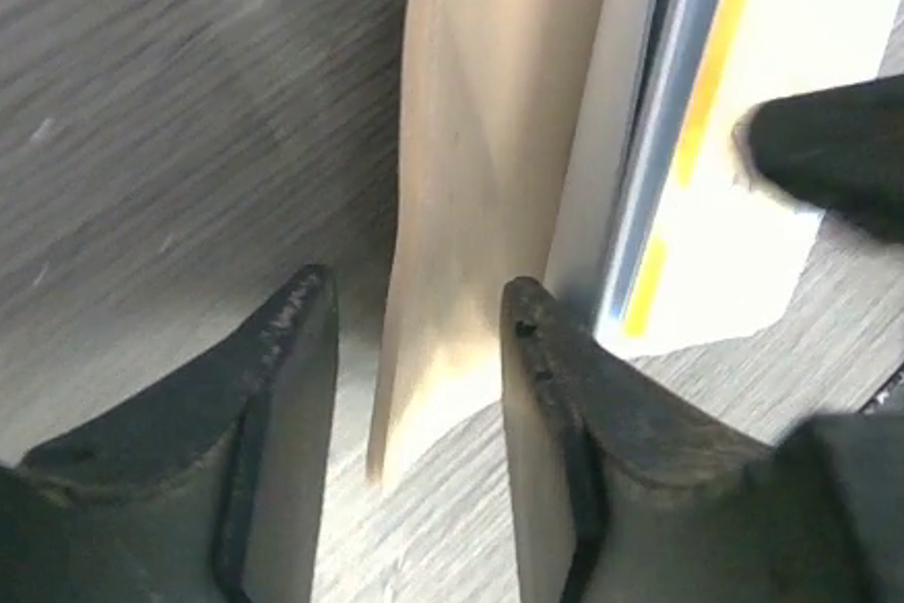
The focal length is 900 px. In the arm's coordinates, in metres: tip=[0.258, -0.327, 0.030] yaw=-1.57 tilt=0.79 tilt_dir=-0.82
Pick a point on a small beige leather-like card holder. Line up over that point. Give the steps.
Small beige leather-like card holder: at (473, 91)
Where the gripper would land: (406, 280)
Offset right in the picture ≈ 0.012 m
Offset up in the picture ≈ 0.031 m
Picture right, in the arm's axes = (cos(yaw), sin(yaw)) = (cos(-1.57), sin(-1.57)) = (0.001, -1.000)
Picture up, in the arm's axes = (-sin(yaw), cos(yaw)) = (1.000, 0.001)
Move = offset right × picture right + offset up × picture up = 0.012 × (0.001, -1.000) + 0.031 × (1.000, 0.001) = (0.031, -0.012) m
Goal = tip + move = (0.258, -0.327) + (0.031, -0.012) = (0.289, -0.339) m
Length of the move = √(0.031² + (-0.012)²) = 0.033 m
Already lined up (within 0.02 m)? 0.033 ≥ 0.02, so no
